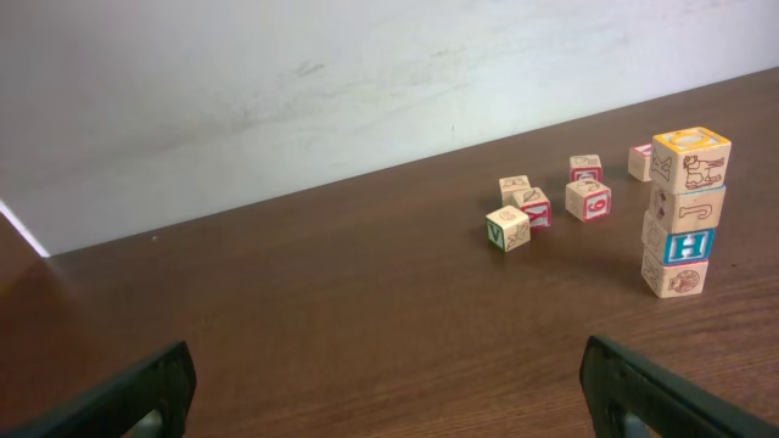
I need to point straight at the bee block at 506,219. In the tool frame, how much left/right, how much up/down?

111 mm to the right, then 95 mm down.

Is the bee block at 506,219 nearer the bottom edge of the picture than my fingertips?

No.

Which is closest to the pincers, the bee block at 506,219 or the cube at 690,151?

The cube.

